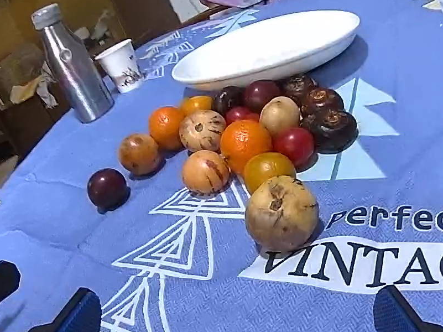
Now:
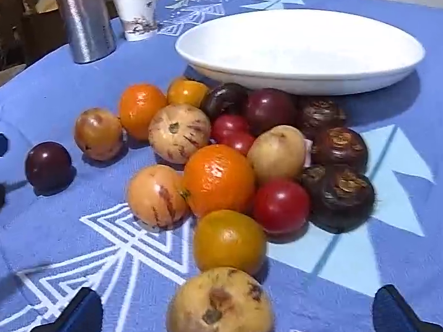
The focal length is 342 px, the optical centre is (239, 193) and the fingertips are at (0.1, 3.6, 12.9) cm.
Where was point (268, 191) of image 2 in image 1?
[282, 137]
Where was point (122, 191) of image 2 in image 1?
[176, 180]
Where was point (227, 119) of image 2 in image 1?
[234, 111]
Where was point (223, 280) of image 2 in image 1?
[275, 181]
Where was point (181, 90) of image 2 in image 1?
[192, 104]
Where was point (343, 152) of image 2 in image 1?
[323, 103]
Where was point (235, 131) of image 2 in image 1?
[243, 116]
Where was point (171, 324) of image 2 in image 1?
[251, 222]
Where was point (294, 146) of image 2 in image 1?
[289, 107]
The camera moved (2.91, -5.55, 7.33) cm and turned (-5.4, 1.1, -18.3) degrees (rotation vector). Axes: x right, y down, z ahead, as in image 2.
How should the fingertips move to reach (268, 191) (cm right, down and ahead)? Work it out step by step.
In image 1: (282, 137)
Lens distortion: small
With the camera's turn undone = (282, 137) rotated by (5.4, -1.1, 18.3) degrees = (297, 120)
Parallax in y = 120 - 191 = -71 px
Pixels from centre = 120 - 193 = -73 px
Depth = (focal length * move down - pixels from centre * move ahead) / parallax = (342 * (-5.55) - (-73) * 7.33) / (-71) = (-1898.1 - (-535.09)) / (-71) = -1363.01 / (-71) = 19.2 cm
Right of the camera = (x - centre x) * depth / focal length = (268 - 239) * 19.2 / 342 = 1.6 cm
Down from the camera = (y - centre y) * depth / focal length = (191 - 193) * 19.2 / 342 = -0.1 cm
Offset = (right, down, depth) - fingertips = (1.6, -0.1, 19.2) - (0.1, 3.6, 12.9) = (1.5, -3.7, 6.3) cm
Between the fingers? no
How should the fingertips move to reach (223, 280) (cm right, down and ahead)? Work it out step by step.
In image 1: (275, 181)
Lens distortion: small
With the camera's turn undone = (275, 181) rotated by (5.4, -1.1, 18.3) degrees = (276, 160)
Parallax in y = 160 - 280 = -120 px
Pixels from centre = 160 - 193 = -33 px
Depth = (focal length * move down - pixels from centre * move ahead) / parallax = (342 * (-5.55) - (-33) * 7.33) / (-120) = (-1898.1 - (-241.89)) / (-120) = -1656.21 / (-120) = 13.8 cm
Right of the camera = (x - centre x) * depth / focal length = (223 - 239) * 13.8 / 342 = -0.6 cm
Down from the camera = (y - centre y) * depth / focal length = (280 - 193) * 13.8 / 342 = 3.5 cm
Offset = (right, down, depth) - fingertips = (-0.6, 3.5, 13.8) - (0.1, 3.6, 12.9) = (-0.7, -0.1, 0.9) cm
Between the fingers? maybe
